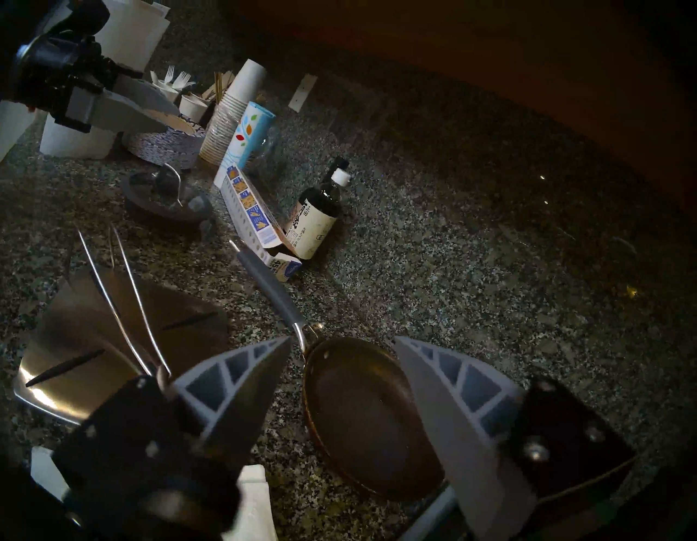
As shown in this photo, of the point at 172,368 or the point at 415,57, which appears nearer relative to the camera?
the point at 172,368

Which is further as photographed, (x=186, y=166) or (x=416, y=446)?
(x=186, y=166)

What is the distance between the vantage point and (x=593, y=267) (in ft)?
0.939

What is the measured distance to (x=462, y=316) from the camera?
393 mm

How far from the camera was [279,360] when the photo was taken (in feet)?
0.343

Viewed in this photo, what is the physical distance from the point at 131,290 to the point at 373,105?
552mm

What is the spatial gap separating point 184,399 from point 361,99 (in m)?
0.654

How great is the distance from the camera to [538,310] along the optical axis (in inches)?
12.87

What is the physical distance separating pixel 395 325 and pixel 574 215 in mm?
316

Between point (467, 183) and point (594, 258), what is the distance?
0.685ft

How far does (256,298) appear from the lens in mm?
392

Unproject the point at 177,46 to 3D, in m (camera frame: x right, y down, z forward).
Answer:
(-0.582, -0.777, 0.744)

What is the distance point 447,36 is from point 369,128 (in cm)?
24.5

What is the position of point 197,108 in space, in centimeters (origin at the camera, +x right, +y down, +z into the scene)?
(-47.0, -51.4, 76.9)

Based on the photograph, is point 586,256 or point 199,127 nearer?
point 586,256

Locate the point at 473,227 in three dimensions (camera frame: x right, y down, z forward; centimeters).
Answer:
(19.9, -6.2, 39.3)

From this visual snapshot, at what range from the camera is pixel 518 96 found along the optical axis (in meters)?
0.341

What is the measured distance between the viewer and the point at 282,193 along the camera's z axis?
0.730 meters

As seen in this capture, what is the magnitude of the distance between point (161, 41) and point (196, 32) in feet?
0.419

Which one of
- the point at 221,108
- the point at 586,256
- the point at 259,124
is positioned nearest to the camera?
the point at 586,256

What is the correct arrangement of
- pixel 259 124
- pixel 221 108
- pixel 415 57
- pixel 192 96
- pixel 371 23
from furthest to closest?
pixel 192 96, pixel 221 108, pixel 259 124, pixel 415 57, pixel 371 23

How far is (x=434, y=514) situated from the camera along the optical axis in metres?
0.245

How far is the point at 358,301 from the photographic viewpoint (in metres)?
0.524
